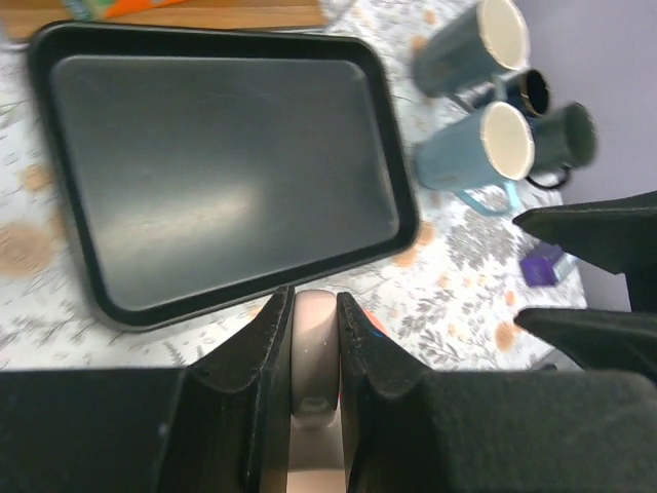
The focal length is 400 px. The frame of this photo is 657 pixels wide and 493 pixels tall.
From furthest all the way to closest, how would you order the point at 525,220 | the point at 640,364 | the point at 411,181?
the point at 411,181
the point at 525,220
the point at 640,364

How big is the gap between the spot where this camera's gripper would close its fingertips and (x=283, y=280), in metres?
0.230

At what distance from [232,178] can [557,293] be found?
1.814 ft

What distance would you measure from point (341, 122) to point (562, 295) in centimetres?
47.3

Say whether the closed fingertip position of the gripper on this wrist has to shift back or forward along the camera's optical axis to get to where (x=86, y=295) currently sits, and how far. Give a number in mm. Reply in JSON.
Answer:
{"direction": "forward", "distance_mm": 140}

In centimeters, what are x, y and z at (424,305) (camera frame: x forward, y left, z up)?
(48.8, -12.6, -6.7)

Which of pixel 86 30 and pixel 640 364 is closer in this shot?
pixel 640 364

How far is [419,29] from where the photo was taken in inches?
20.66

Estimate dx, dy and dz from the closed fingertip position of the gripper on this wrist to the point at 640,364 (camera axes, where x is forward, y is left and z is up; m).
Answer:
(0.013, -0.132, -0.029)

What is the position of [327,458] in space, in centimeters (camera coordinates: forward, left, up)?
(11.8, -0.2, -6.2)

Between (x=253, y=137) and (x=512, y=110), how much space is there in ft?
0.902

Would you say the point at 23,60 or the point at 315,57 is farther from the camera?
the point at 315,57

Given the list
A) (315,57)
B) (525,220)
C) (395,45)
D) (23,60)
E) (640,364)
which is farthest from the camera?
(395,45)

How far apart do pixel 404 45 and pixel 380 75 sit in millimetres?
91

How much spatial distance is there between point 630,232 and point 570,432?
195mm

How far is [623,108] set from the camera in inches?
23.51

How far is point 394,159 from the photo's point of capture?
46.4cm

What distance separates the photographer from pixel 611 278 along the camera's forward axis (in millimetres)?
676

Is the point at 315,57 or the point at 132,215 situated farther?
the point at 315,57

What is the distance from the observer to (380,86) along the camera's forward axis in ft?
1.503

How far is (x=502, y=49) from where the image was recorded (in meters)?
0.435

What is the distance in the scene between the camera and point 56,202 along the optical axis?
0.301 metres

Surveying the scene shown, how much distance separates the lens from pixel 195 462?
3.7cm

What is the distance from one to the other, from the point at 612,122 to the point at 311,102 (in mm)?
497

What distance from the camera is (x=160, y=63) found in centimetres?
34.9

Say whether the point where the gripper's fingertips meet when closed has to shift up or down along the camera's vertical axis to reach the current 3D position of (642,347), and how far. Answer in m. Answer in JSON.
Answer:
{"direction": "down", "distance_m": 0.020}

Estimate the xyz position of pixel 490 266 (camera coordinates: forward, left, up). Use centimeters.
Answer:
(56.0, -23.7, -2.3)
